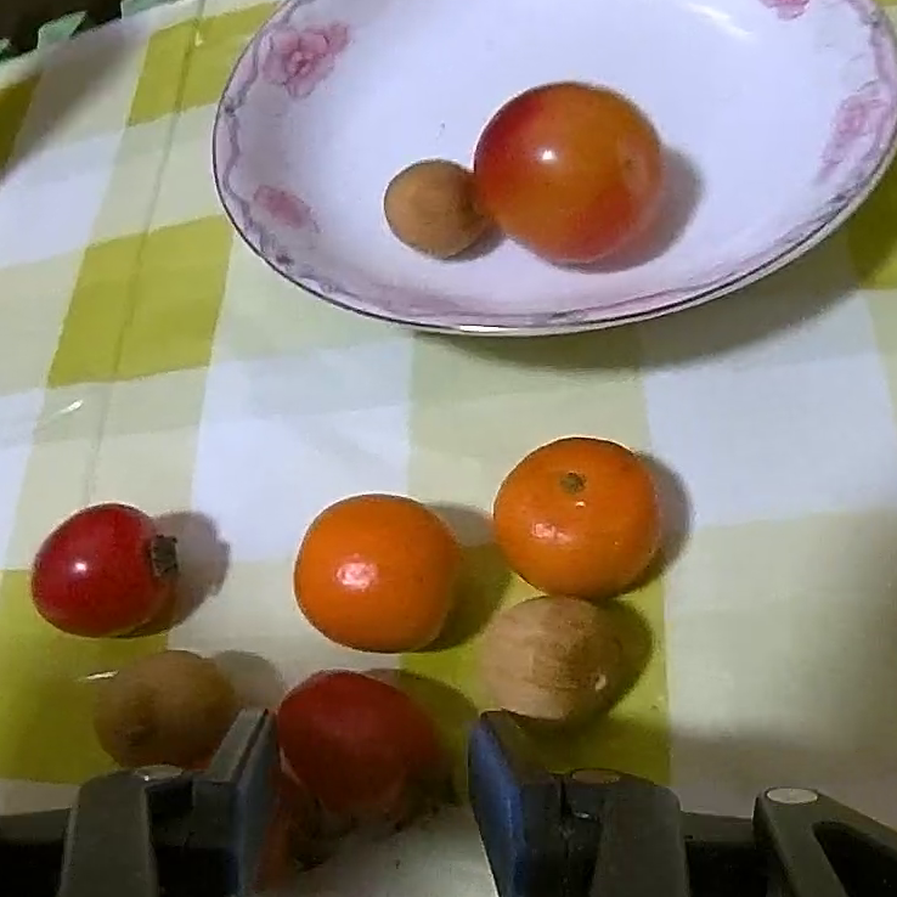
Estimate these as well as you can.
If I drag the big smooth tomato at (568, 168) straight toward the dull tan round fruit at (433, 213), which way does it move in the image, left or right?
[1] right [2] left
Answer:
2
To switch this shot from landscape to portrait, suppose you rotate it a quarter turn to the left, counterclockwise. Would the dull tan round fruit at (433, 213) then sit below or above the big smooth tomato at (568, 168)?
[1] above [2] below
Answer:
2
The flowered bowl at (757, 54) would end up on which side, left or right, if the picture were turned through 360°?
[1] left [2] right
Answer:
2
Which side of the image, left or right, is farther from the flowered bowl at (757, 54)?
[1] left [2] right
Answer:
1
